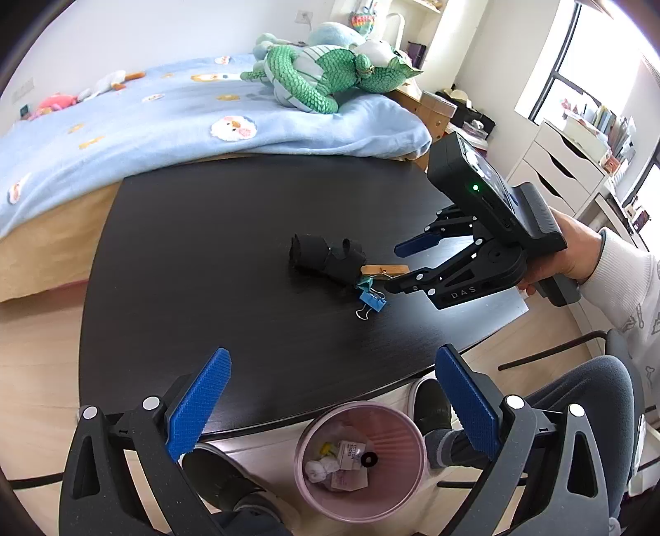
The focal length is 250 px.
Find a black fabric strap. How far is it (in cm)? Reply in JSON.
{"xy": [325, 257], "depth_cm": 25.0}
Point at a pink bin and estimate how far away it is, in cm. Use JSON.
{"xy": [359, 458], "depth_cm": 43.8}
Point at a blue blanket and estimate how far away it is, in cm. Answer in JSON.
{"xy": [164, 115], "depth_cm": 39.7}
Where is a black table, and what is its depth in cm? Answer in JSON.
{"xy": [206, 247], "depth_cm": 25.7}
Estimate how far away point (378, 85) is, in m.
0.49
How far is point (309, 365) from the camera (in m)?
0.21
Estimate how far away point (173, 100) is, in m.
0.48
